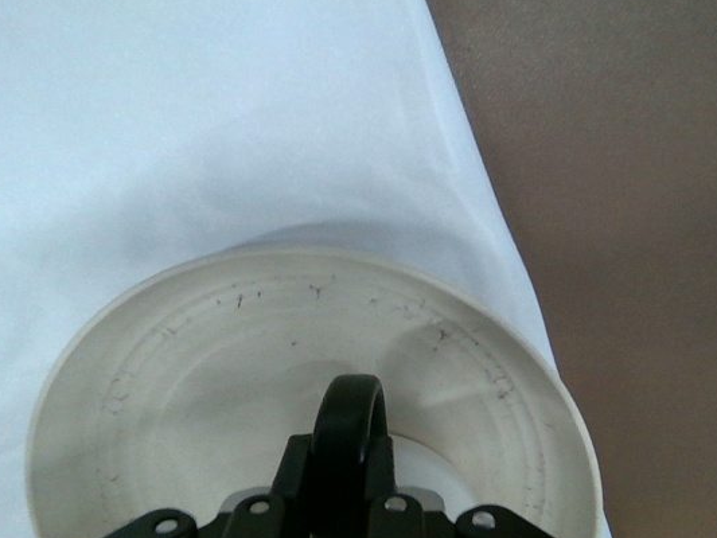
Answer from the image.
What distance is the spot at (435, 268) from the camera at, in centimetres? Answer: roughly 20.4 centimetres
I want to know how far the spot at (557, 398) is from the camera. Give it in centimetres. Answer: roughly 19.9 centimetres
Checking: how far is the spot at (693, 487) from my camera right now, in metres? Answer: roughly 0.228 metres
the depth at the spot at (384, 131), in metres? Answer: roughly 0.193 metres
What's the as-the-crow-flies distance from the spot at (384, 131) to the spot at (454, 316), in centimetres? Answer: roughly 7.6 centimetres
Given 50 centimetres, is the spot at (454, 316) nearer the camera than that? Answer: yes
